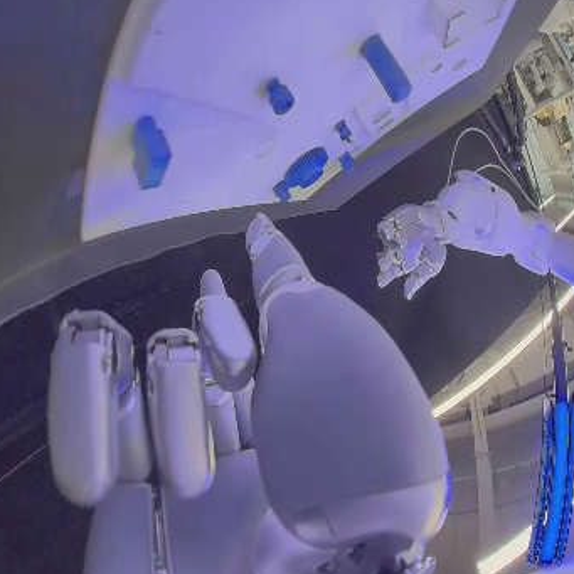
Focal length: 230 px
[request] Roughly how far is the spot at <317, 59> from the spot at <145, 246> in the actual scene? A rough figure will do.
[reply] 0.22 m or so.
[request] Which is the more distant of the spot at <426, 382> and the spot at <308, 101>?
[reply] That's the spot at <426, 382>.
[request] Distance from camera to the spot at <455, 361>: does it exceed 0.57 m? True or false?
[reply] true
[request] What's the additional depth of the spot at <416, 100> compared with the spot at <317, 59>? A rough figure will do.
[reply] Close to 0.14 m.
